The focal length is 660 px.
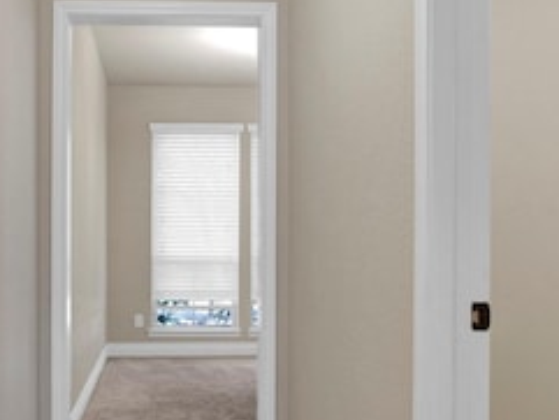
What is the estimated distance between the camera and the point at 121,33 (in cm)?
496

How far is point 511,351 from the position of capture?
3.01 meters

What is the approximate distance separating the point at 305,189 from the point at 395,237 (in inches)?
38.0

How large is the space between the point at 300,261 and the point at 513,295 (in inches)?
39.9

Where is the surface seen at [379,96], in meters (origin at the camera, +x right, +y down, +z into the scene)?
(0.24, -0.29, 1.77)

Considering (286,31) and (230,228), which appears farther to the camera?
(230,228)

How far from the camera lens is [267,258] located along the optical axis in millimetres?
2755

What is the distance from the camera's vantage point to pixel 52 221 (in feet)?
8.65

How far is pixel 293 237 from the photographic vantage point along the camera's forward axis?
2.75 meters

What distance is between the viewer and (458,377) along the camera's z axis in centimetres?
137

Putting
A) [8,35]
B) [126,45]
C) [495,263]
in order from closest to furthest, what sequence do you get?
[8,35]
[495,263]
[126,45]

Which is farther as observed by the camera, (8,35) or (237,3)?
(237,3)

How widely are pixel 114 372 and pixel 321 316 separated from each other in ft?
12.7

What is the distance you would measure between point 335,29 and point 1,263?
1286 mm

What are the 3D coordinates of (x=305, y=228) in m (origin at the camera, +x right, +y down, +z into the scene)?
(0.08, 0.07, 2.56)

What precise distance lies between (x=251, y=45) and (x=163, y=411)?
116 inches

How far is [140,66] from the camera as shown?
5924 millimetres

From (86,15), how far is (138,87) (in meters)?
4.02

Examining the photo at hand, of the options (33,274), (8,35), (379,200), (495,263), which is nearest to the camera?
(379,200)

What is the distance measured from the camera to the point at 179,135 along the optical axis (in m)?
6.79

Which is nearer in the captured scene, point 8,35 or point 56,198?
point 8,35

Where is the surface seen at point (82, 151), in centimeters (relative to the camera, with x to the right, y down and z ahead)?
(-137, -40, 440)

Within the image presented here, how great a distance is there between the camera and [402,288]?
1583mm
